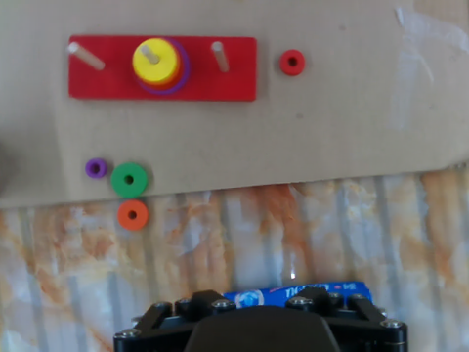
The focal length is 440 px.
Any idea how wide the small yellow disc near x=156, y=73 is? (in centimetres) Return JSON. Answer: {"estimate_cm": 4.0}
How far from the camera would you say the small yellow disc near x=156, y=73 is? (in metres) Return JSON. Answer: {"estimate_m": 0.389}
